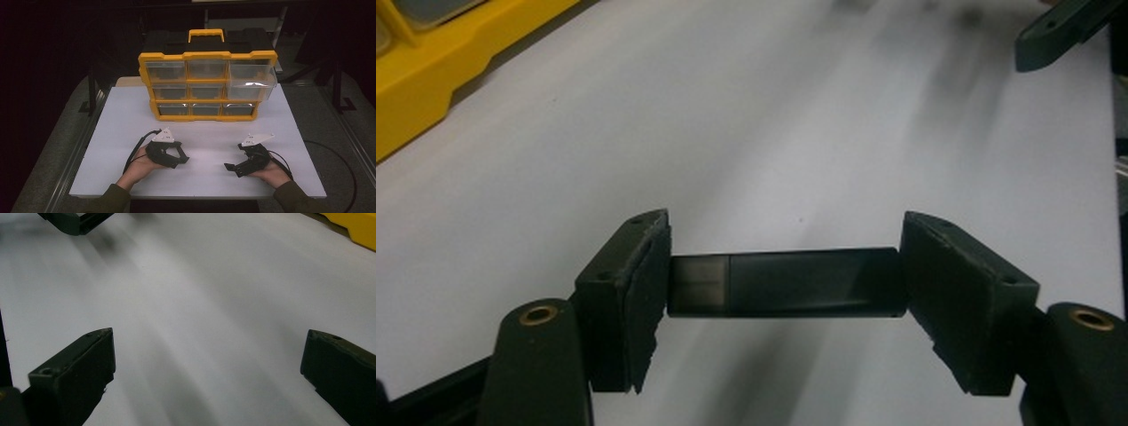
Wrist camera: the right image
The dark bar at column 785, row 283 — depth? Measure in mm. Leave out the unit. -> 87
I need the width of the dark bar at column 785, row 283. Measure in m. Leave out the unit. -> 0.014
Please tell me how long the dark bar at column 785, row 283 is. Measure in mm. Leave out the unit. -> 55
